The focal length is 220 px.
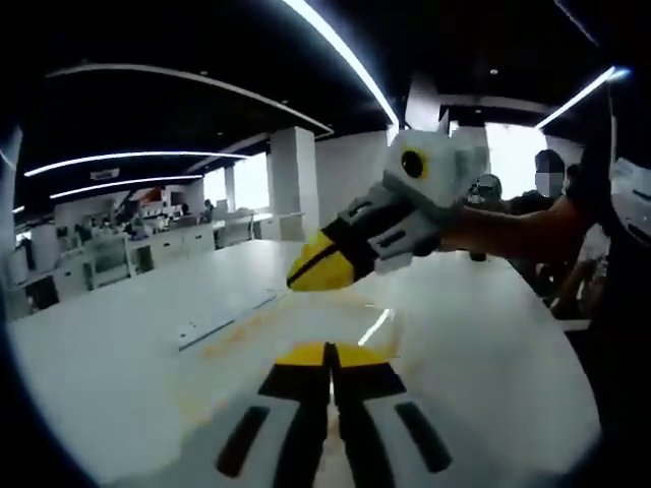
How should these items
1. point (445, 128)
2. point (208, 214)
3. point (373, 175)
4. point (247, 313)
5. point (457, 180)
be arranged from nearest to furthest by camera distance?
point (457, 180), point (247, 313), point (445, 128), point (208, 214), point (373, 175)

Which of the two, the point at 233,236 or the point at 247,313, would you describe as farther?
the point at 233,236

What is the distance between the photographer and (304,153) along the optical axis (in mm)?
4510

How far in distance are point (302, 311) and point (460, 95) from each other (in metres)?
4.33

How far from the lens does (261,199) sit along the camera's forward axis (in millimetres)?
5454

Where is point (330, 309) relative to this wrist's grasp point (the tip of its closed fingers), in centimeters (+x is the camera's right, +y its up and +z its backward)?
(0.4, -7.0, -25.1)

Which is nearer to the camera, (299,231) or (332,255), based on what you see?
(332,255)

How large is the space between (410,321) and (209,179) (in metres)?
6.54

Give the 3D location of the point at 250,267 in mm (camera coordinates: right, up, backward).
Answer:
(-252, -80, -653)

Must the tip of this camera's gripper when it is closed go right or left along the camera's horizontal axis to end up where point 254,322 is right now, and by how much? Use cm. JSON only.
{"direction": "left", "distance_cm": 12.5}

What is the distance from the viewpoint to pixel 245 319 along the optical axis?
1.125 feet

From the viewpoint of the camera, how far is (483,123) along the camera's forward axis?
3.33m

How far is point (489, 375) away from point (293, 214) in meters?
4.40

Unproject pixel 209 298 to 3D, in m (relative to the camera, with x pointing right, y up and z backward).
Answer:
(-0.275, -0.127, -0.424)

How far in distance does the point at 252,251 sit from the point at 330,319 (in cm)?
63.1

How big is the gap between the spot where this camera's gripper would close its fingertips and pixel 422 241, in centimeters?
10.9

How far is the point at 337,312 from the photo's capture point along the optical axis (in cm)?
36.2

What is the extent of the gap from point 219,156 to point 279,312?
6049 millimetres

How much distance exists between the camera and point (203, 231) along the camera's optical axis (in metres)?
2.14

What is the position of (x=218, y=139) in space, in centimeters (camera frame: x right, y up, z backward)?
(-263.6, 244.8, -416.7)

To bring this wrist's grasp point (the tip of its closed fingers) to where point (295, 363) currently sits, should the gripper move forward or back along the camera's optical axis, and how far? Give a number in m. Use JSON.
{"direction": "back", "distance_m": 0.035}

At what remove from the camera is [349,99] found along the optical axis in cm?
336.0

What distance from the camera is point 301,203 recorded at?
14.700 feet

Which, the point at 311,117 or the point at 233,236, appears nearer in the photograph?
the point at 233,236

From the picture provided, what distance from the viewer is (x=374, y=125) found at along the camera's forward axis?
4734 mm

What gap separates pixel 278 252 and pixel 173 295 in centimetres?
46.6

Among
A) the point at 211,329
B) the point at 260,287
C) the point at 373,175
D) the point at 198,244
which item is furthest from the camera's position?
the point at 373,175
